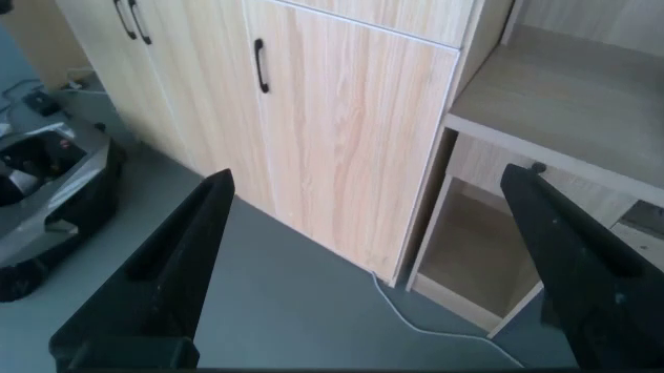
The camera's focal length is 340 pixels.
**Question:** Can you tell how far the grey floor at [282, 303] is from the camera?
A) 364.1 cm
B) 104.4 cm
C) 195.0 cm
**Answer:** B)

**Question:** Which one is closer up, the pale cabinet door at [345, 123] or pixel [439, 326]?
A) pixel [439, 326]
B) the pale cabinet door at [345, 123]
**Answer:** B)

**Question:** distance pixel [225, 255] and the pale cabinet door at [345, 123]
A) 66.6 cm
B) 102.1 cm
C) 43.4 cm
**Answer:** A)

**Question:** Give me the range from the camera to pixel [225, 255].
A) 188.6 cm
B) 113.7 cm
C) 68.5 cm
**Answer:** B)

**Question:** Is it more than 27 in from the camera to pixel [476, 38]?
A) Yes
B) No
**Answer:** B)

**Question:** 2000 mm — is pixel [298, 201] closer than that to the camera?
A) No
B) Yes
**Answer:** B)

